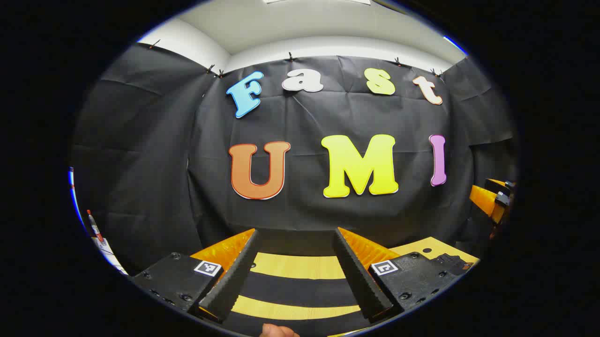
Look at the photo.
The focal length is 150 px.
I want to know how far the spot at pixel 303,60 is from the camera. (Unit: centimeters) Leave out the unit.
60.5

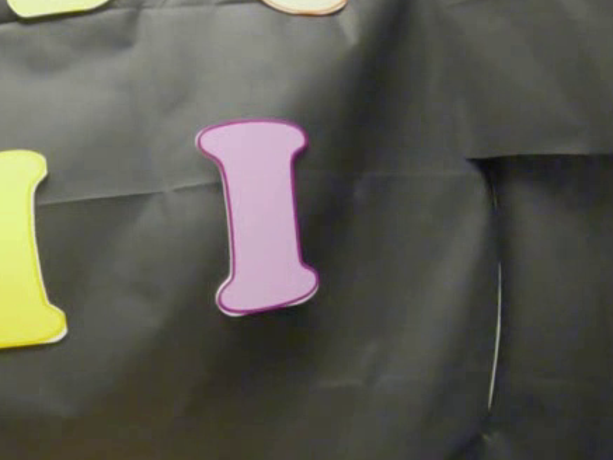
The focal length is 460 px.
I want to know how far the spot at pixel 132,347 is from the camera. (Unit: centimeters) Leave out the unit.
59.0

